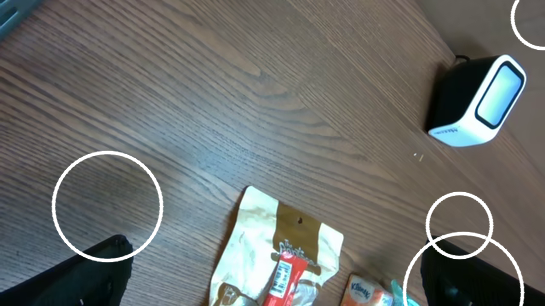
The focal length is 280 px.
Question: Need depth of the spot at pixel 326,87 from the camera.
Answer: It's 0.338 m away.

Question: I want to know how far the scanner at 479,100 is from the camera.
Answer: Looks like 0.373 m.

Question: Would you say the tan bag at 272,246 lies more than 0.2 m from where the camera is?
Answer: yes

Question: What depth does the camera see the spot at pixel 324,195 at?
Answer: 0.339 m or so.

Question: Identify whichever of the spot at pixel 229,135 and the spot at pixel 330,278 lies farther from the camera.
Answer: I think the spot at pixel 330,278.

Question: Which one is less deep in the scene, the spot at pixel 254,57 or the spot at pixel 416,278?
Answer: The spot at pixel 254,57 is closest.

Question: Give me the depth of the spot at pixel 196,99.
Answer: Close to 0.263 m.

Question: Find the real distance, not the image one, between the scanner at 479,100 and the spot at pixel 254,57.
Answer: Somewhere around 0.313 m.

